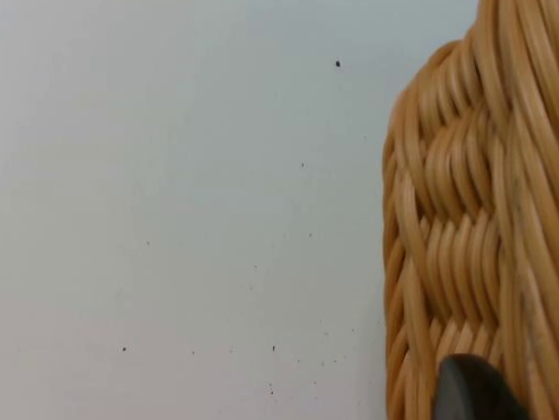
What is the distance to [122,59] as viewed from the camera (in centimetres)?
23.1

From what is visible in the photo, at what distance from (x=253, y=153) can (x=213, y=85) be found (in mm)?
29

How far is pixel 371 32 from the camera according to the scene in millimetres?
301

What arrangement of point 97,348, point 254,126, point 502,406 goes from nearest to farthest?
point 502,406, point 97,348, point 254,126

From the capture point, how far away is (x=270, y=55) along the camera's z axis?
267 mm

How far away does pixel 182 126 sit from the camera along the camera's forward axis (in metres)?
0.236

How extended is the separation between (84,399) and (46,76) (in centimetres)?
10.1

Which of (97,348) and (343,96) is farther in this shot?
(343,96)

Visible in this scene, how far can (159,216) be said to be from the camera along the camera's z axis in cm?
22.2

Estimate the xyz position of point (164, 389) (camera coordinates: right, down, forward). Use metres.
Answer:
(-0.035, 0.055, 0.206)

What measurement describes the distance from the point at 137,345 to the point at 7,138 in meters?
0.074

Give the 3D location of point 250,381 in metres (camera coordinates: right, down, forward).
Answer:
(-0.009, 0.056, 0.218)

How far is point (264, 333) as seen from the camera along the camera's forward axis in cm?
22.6

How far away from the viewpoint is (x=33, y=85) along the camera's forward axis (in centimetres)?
21.1

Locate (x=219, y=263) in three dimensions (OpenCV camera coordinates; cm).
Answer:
(-2.0, 1.8, 22.9)

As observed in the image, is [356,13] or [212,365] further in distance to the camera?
[356,13]

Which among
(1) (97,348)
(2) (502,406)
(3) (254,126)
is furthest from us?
(3) (254,126)

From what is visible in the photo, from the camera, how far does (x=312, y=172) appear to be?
0.259 meters

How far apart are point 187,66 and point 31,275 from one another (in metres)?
0.095

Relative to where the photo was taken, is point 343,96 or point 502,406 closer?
point 502,406

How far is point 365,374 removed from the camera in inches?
9.39

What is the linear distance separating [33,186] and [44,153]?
11 millimetres
